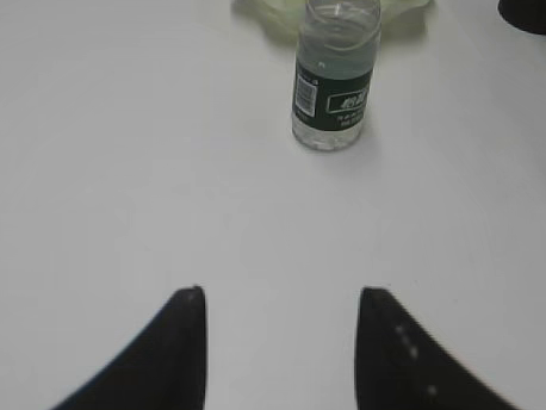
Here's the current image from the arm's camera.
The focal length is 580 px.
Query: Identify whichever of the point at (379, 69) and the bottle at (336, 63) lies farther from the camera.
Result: The point at (379, 69) is deeper.
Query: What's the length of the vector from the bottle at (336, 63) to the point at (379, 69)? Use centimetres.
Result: 14.8 centimetres
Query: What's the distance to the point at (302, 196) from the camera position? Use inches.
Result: I'd estimate 17.4 inches.
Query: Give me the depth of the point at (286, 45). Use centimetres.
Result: 55.7 centimetres.
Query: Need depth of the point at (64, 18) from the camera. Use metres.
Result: Maybe 0.573 metres.
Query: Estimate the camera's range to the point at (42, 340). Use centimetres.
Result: Looks like 36.5 centimetres.
